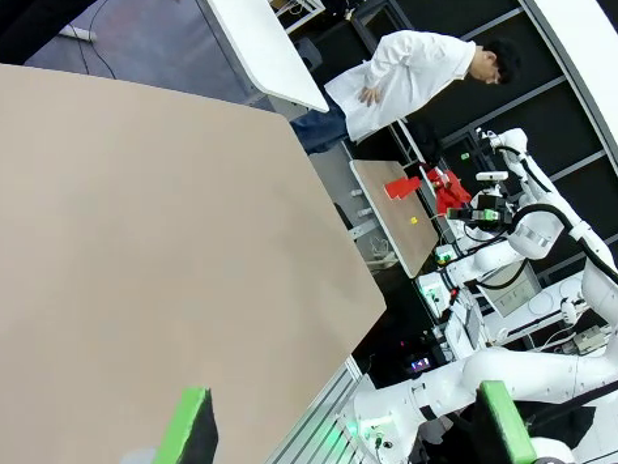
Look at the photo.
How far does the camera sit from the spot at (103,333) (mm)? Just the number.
457
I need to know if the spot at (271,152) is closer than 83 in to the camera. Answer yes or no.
Yes
